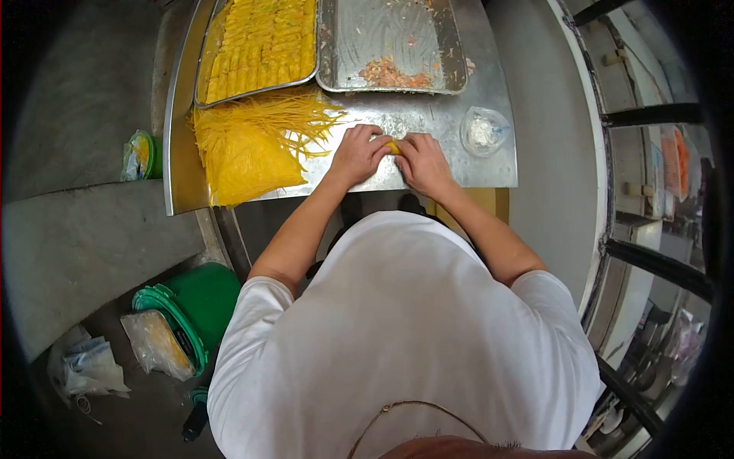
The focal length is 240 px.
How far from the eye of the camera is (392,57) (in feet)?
1.512

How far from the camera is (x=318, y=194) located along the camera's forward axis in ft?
1.487

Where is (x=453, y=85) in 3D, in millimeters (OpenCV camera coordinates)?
(213, -331, 445)

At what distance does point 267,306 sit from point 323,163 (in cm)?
35.6

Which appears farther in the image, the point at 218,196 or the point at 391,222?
the point at 218,196

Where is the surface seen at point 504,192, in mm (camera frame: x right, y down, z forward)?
(845, -215, 1206)

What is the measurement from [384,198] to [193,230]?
1163mm

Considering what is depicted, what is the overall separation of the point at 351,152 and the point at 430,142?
0.165 meters

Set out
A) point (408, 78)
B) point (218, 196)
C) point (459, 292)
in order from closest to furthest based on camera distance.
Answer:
1. point (459, 292)
2. point (408, 78)
3. point (218, 196)

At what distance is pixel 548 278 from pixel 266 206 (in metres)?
1.628

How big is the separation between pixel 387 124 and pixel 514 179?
1.229 ft

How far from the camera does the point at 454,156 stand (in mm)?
524

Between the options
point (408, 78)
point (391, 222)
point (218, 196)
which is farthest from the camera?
point (218, 196)

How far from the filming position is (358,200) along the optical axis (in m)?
1.379

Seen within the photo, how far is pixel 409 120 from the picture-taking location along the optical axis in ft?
1.660

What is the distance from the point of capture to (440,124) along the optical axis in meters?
0.509

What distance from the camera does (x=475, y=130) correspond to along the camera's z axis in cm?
49.1

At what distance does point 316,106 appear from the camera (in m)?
0.495

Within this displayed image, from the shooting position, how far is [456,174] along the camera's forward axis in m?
0.535

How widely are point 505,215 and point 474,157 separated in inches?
36.46

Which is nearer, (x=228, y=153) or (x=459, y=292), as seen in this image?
(x=459, y=292)

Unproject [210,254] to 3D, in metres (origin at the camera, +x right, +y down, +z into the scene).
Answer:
(-0.868, 0.151, 1.140)
